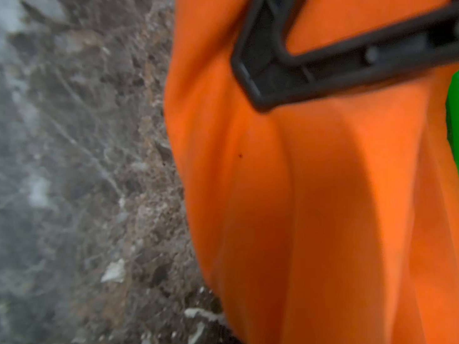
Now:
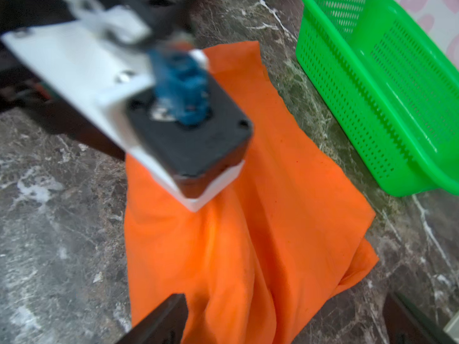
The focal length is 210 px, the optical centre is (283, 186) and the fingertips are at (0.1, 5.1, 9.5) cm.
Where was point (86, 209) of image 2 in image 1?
[114, 101]
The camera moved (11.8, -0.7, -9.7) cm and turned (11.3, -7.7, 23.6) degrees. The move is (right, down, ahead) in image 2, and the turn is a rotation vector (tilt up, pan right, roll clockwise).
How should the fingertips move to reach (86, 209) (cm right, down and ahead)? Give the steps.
Same point in image 1: (114, 101)
Lens distortion: small
With the camera's turn undone = (114, 101) rotated by (-11.3, 7.7, -23.6) degrees = (150, 210)
Parallax in x = 150 − 86 = 64 px
Pixels from centre = 150 − 283 = -133 px
Depth = (focal length × move right − pixels from centre × move ahead) / parallax = (210 × 11.8 − (-133) × (-9.7)) / 64 = (2478 − 1290.1) / 64 = 1187.9 / 64 = 18.6 cm
Right of the camera = (x − centre x) × depth / focal length = (86 − 283) × 18.6 / 210 = -17.4 cm
Down from the camera = (y − centre y) × depth / focal length = (209 − 186) × 18.6 / 210 = 2.0 cm
From the fingertips = (right, down, depth) − fingertips = (-17.4, 2.0, 18.6) − (0.1, 5.1, 9.5) = (-17.5, -3.1, 9.1) cm
Is that point where the fingertips would close? no
